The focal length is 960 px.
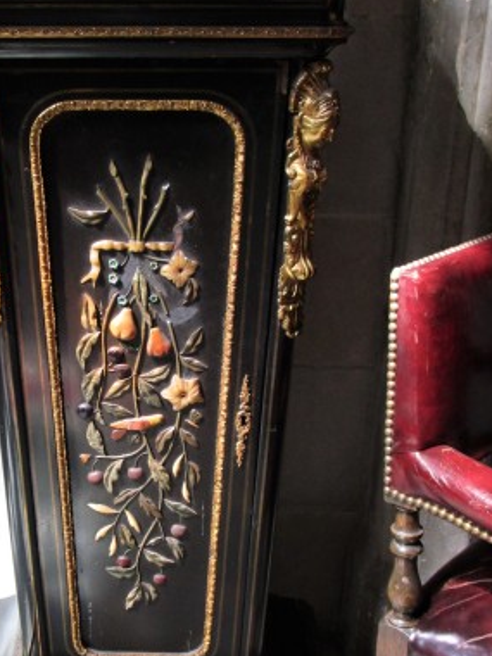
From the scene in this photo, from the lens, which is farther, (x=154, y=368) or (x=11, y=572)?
(x=11, y=572)

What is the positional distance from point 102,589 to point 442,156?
2.85 feet

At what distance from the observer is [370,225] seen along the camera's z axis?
5.62 feet

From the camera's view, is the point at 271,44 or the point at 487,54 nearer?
the point at 271,44

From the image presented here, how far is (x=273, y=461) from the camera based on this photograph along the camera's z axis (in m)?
1.39

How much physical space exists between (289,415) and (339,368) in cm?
13

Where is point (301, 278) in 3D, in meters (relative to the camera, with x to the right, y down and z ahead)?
(0.07, -0.06, 1.27)

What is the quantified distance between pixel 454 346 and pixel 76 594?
69 centimetres

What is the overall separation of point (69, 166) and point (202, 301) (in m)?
0.25

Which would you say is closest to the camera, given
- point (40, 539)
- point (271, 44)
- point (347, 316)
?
point (271, 44)

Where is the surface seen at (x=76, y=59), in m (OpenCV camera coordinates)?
(-0.20, -0.32, 1.14)

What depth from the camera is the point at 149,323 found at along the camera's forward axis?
1289 mm

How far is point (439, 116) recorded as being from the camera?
5.06ft

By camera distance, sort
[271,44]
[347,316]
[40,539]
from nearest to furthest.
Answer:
1. [271,44]
2. [40,539]
3. [347,316]

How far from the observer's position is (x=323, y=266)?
68.3 inches

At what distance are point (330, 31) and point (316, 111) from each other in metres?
0.09

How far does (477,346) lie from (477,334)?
0.02m

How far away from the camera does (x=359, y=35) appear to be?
160 centimetres

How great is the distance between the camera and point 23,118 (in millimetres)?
1176

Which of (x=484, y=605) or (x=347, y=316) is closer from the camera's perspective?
(x=484, y=605)

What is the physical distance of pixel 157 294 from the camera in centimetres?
128

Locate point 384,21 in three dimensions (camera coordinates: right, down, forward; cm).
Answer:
(23, -50, 159)

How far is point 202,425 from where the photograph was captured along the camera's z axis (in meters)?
1.36
